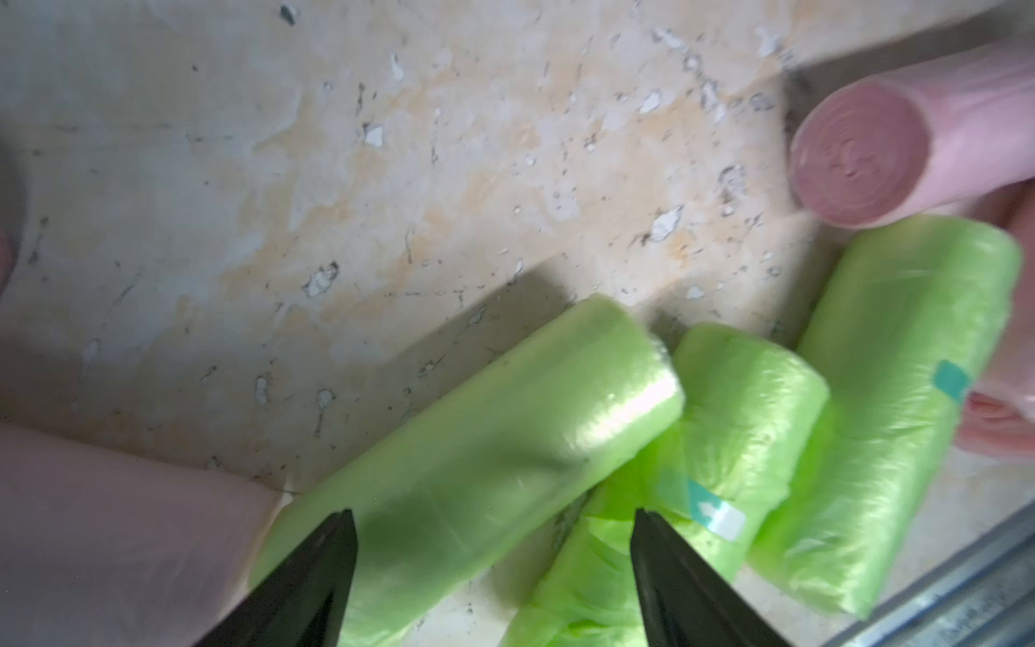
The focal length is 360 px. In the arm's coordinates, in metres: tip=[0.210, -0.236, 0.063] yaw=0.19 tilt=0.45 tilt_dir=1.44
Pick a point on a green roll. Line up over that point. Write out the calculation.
Green roll: at (476, 437)
Where the gripper would land: (496, 514)
Gap right in the picture ≈ -0.005 m
Gap up in the picture ≈ 0.020 m
Picture right, in the arm's axes = (cos(yaw), sin(yaw)) = (cos(0.19), sin(0.19)) = (0.982, 0.189)
Picture up, in the arm's axes = (-sin(yaw), cos(yaw)) = (-0.189, 0.982)
Move = gap right · picture right + gap up · picture up = -0.005 · (0.982, 0.189) + 0.020 · (-0.189, 0.982) = (-0.009, 0.019) m
New position = tip + move = (0.210, -0.236) + (-0.009, 0.019) = (0.201, -0.217) m
Length of the move = √((-0.009)² + 0.019²) = 0.021 m
Already lined up (within 0.02 m)? 0.021 ≥ 0.02, so no
